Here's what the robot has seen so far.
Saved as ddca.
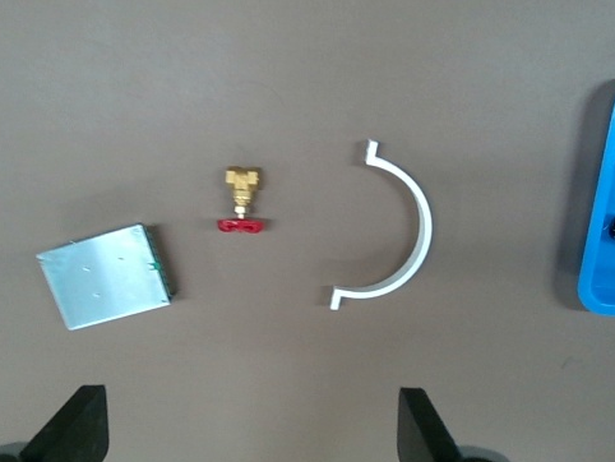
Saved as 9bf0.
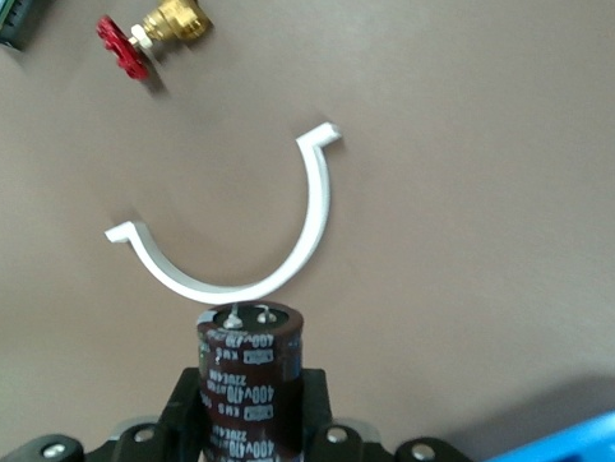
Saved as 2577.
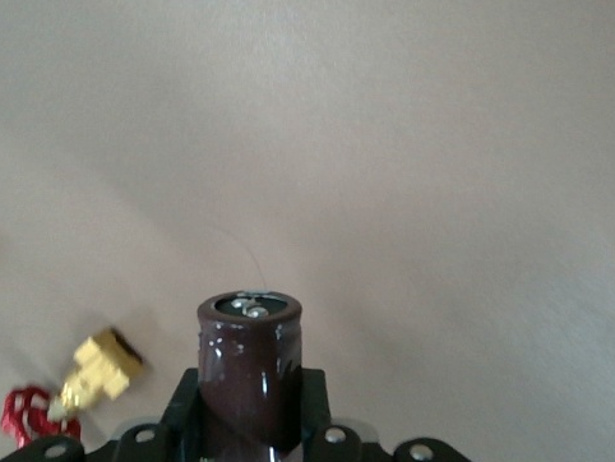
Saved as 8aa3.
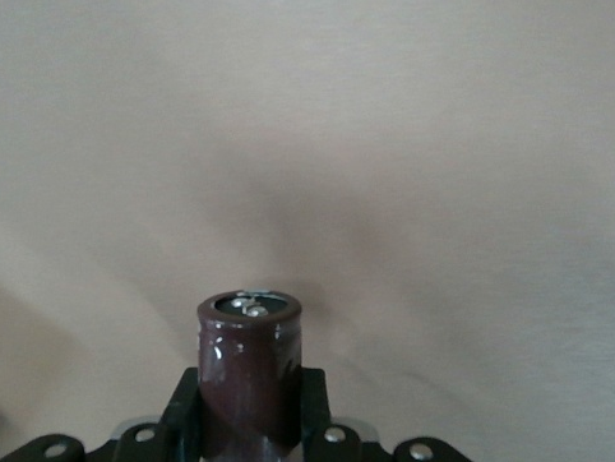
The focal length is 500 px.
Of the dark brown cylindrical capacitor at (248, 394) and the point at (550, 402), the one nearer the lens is the dark brown cylindrical capacitor at (248, 394).
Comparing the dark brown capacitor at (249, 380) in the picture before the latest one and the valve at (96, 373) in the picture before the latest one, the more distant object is the valve.
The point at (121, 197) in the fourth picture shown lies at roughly 185 millimetres from the camera.
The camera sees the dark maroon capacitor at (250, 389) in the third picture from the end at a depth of 132 millimetres.
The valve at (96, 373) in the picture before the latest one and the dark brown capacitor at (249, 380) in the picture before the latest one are 180 millimetres apart.
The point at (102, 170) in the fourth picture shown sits 185 millimetres from the camera.
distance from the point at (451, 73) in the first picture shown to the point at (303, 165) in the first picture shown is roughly 189 millimetres
